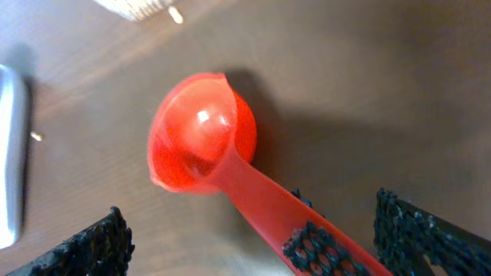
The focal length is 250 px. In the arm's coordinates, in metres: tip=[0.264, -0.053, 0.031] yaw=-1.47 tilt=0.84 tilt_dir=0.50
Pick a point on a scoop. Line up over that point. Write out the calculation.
Scoop: pixel (202, 138)
Going straight down, the gripper lands at: (277, 226)
Error right in the image ≈ -0.040 m
Error up in the image ≈ 0.050 m
Image right, in the arm's axes = (cos(yaw), sin(yaw)) = (cos(-1.47), sin(-1.47)) = (0.101, -0.995)
Image up, in the arm's axes = (-sin(yaw), cos(yaw)) = (0.995, 0.101)
Move = error right × image right + error up × image up = -0.040 × (0.101, -0.995) + 0.050 × (0.995, 0.101) = (0.046, 0.045) m
Target = tip + move = (0.264, -0.053) + (0.046, 0.045) = (0.310, -0.008) m
Distance to move = √(0.046² + 0.045²) = 0.064 m
Lined up already (within 0.02 m)? 0.064 ≥ 0.02, so no
